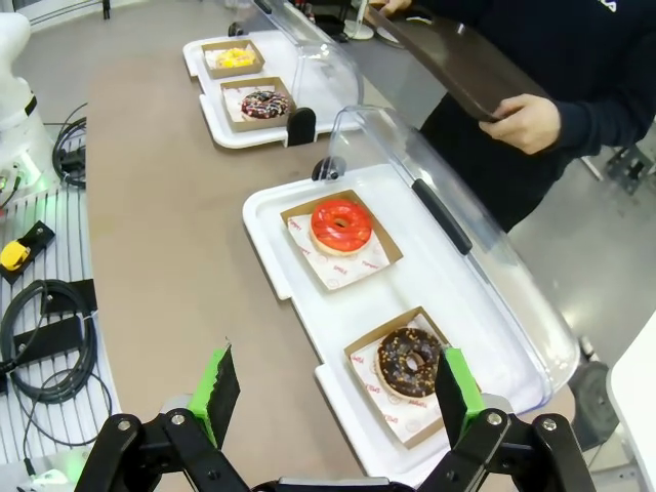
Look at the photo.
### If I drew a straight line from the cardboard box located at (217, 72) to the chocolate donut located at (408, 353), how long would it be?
692 mm.

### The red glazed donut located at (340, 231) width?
88 mm.

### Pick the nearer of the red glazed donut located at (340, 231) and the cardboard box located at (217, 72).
The red glazed donut.

